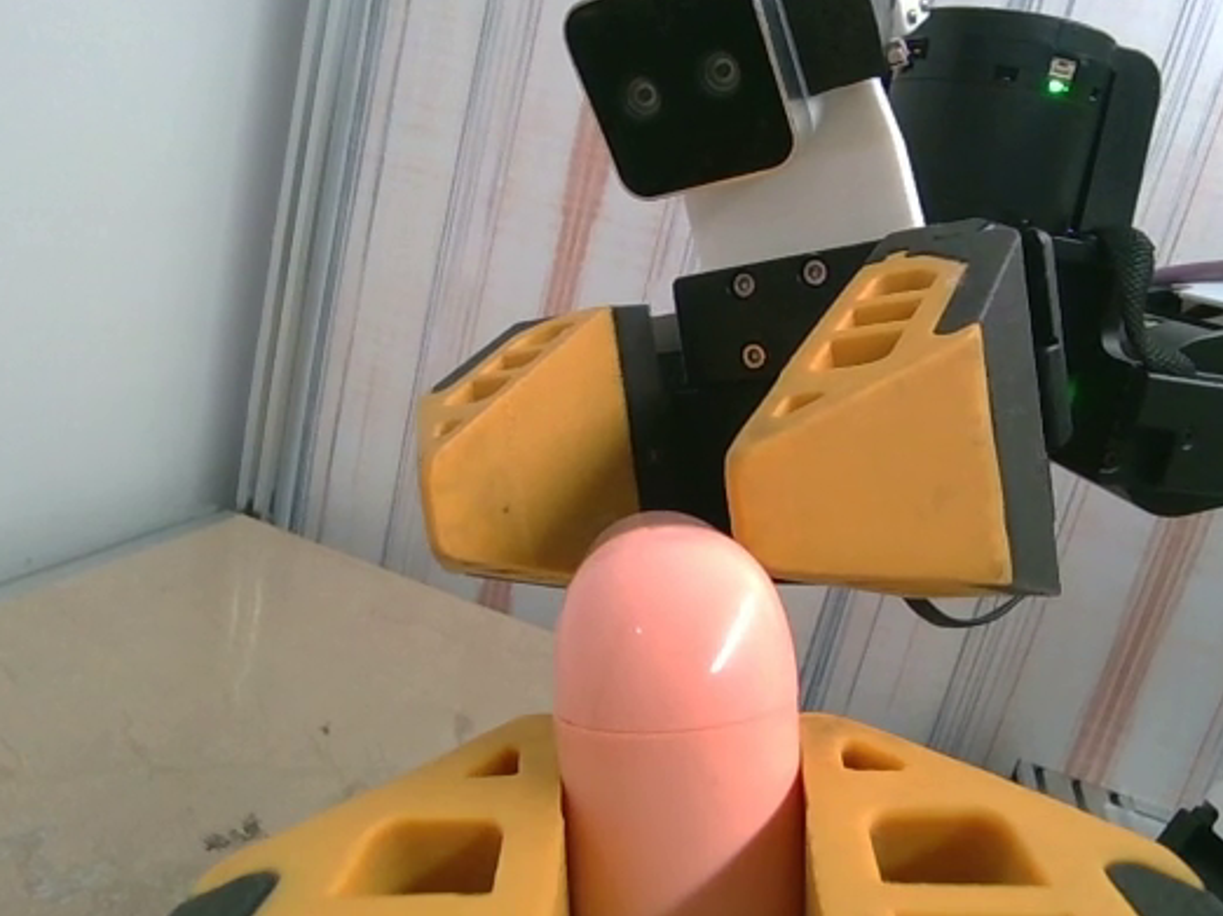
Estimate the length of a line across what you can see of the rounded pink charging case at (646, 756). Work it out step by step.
Actual span ≈ 1.9 cm
Opposite edges: (562, 760), (798, 751)
Span in pixels = √((798 - 562)² + (760 - 751)²) = 236 px
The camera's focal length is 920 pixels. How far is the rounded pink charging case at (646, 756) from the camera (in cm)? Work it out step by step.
Distance = focal length × actual span / span in pixels = 920 × 1.9 / 236 = 7.4 cm
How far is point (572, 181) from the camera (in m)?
0.771
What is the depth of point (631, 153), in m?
0.189
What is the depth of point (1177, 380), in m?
0.248
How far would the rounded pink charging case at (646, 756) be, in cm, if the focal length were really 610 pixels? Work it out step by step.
Distance = focal length × actual span / span in pixels = 610 × 1.9 / 236 = 4.9 cm
